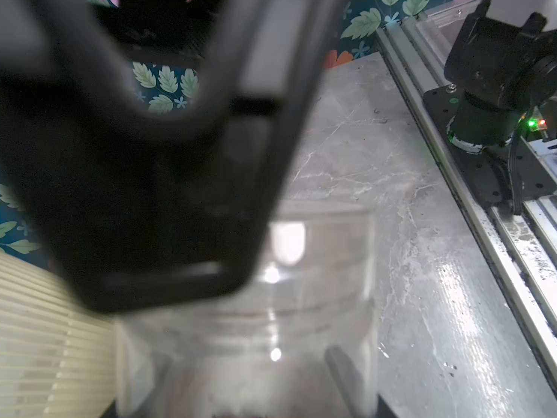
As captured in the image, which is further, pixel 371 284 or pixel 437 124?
pixel 437 124

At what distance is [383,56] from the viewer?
53.4cm

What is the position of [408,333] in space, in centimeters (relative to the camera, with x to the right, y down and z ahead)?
(13.8, 12.5, 28.5)

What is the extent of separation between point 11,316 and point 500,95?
1.450ft

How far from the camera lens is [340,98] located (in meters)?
0.507

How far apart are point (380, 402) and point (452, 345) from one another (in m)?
0.266

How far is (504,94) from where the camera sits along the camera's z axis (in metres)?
0.270

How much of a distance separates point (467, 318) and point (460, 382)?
2.32 inches

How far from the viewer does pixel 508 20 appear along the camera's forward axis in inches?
9.96

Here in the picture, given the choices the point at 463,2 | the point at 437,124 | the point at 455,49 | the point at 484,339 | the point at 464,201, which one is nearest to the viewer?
the point at 484,339

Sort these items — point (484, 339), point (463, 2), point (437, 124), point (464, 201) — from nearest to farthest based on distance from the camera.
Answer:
1. point (484, 339)
2. point (464, 201)
3. point (437, 124)
4. point (463, 2)

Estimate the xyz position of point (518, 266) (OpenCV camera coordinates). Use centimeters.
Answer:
(25.8, 5.9, 30.0)

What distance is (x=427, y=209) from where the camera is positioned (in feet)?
1.155

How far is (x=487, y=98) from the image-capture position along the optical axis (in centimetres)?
28.5

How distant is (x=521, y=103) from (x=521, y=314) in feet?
0.639

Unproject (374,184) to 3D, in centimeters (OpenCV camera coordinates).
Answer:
(13.9, -3.3, 39.0)

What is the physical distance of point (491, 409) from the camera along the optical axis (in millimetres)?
244

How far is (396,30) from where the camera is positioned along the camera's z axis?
0.542 metres

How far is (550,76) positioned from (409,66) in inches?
10.98

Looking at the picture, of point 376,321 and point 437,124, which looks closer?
point 376,321

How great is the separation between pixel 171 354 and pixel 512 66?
34.6 centimetres

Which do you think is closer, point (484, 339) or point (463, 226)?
point (484, 339)

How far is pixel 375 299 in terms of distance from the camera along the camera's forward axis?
0.309 meters
